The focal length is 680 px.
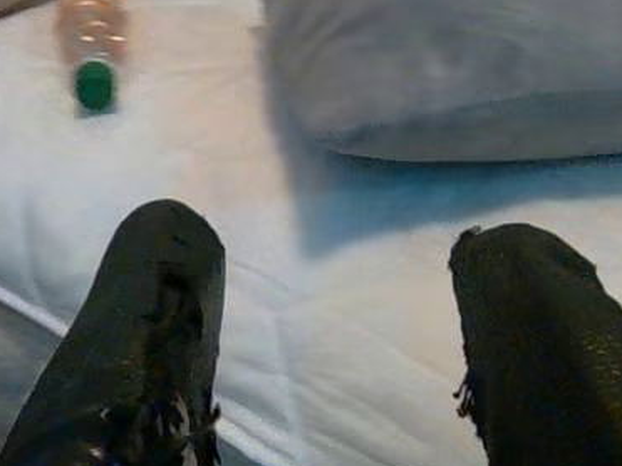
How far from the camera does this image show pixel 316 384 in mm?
339

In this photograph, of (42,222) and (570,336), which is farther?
(42,222)

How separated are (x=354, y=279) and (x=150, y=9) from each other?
33.8 centimetres

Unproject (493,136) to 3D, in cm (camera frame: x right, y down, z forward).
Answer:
(9.5, -5.1, 35.5)

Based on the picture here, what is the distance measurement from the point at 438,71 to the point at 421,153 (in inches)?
1.86

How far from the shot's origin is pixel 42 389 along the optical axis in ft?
0.214

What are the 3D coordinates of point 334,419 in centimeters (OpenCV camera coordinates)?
(1.1, 9.0, 33.5)

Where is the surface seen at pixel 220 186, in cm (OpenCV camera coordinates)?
(-5.4, -2.7, 39.8)

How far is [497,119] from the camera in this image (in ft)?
1.127

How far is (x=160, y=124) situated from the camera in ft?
1.426

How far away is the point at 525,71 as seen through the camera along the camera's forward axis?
0.331 m

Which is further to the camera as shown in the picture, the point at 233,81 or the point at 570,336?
the point at 233,81

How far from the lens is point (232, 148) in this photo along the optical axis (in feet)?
1.375

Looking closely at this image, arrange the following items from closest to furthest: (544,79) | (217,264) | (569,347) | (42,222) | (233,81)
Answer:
(569,347)
(217,264)
(544,79)
(42,222)
(233,81)

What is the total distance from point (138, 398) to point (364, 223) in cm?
32.2

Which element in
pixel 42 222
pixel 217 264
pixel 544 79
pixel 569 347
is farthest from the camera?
pixel 42 222

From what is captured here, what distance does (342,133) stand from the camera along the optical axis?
324 mm

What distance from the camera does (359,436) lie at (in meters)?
0.332

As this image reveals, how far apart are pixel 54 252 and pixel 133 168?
6.8 centimetres

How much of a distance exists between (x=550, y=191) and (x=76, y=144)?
293mm

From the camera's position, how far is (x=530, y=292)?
7.9cm

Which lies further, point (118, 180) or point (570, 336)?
point (118, 180)

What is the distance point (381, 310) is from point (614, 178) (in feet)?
0.583
